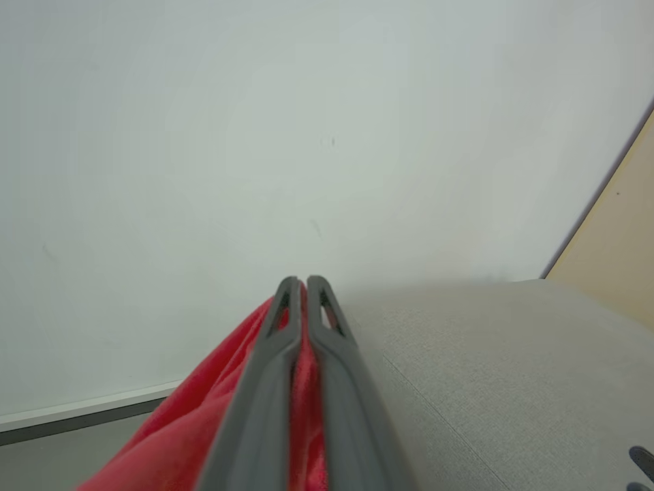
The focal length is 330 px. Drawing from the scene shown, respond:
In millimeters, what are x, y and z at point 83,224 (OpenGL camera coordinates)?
(-332, 29, -423)

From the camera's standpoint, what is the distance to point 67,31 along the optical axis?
33.3 cm

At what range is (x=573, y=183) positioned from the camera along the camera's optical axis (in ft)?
3.792

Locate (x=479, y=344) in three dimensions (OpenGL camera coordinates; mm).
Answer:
(279, -181, -627)

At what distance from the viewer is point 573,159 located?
119.6 cm

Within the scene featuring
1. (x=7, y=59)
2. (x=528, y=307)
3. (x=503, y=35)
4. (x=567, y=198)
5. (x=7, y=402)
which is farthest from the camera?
(x=567, y=198)

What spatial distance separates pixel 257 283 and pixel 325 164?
26.3 cm

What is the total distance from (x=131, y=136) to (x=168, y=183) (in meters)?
0.077

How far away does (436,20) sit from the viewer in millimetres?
607

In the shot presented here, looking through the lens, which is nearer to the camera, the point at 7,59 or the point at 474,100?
the point at 7,59

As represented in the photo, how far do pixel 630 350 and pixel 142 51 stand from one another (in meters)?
1.080

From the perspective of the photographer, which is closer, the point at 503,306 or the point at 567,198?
the point at 503,306

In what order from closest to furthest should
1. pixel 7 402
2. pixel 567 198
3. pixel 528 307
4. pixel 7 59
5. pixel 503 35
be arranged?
pixel 7 59 < pixel 7 402 < pixel 503 35 < pixel 528 307 < pixel 567 198

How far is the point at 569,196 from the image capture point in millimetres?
1160

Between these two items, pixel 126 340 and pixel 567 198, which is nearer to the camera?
pixel 126 340

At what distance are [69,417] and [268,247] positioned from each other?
469mm

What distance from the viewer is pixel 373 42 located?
0.559 m

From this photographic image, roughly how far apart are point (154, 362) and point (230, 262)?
24.3cm

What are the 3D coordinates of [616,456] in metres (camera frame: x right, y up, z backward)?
(0.401, -0.292, -0.461)

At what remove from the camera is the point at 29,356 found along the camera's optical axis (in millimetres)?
451

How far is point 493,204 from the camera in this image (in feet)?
3.418

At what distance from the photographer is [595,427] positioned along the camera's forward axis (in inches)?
19.78

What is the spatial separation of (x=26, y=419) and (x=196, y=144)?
0.537 meters
